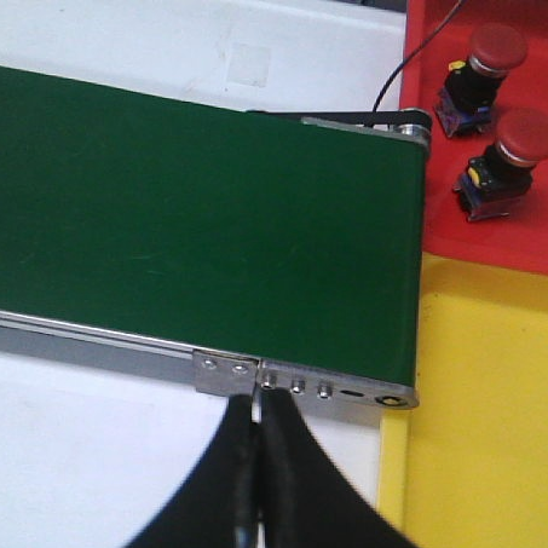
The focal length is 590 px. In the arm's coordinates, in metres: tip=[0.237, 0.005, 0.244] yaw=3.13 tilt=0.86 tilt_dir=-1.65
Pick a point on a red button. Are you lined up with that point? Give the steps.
Red button: at (499, 47)
Where the gripper would land if it went straight down: (237, 544)
Offset right in the picture ≈ 0.164 m
Offset up in the picture ≈ 0.285 m
Picture right, in the arm's axes = (cos(yaw), sin(yaw)) = (cos(3.13), sin(3.13)) = (-1.000, 0.012)
Picture up, in the arm's axes = (-sin(yaw), cos(yaw)) = (-0.012, -1.000)
Move = offset right × picture right + offset up × picture up = 0.164 × (-1.000, 0.012) + 0.285 × (-0.012, -1.000) = (-0.167, -0.283) m
Target = tip + move = (0.237, 0.005) + (-0.167, -0.283) = (0.070, -0.278) m
Length of the move = √((-0.167)² + (-0.283)²) = 0.329 m
Lined up (within 0.02 m)? 0.329 ≥ 0.02, so no
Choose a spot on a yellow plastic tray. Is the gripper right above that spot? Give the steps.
Yellow plastic tray: at (520, 480)
Where the gripper would land if it went straight down: (237, 544)
Offset right in the picture ≈ 0.160 m
Offset up in the picture ≈ 0.033 m
Picture right, in the arm's axes = (cos(yaw), sin(yaw)) = (cos(3.13), sin(3.13)) = (-1.000, 0.012)
Picture up, in the arm's axes = (-sin(yaw), cos(yaw)) = (-0.012, -1.000)
Move = offset right × picture right + offset up × picture up = 0.160 × (-1.000, 0.012) + 0.033 × (-0.012, -1.000) = (-0.160, -0.031) m
Target = tip + move = (0.237, 0.005) + (-0.160, -0.031) = (0.077, -0.026) m
Length of the move = √((-0.160)² + (-0.031)²) = 0.163 m
Lined up (within 0.02 m)? 0.163 ≥ 0.02, so no
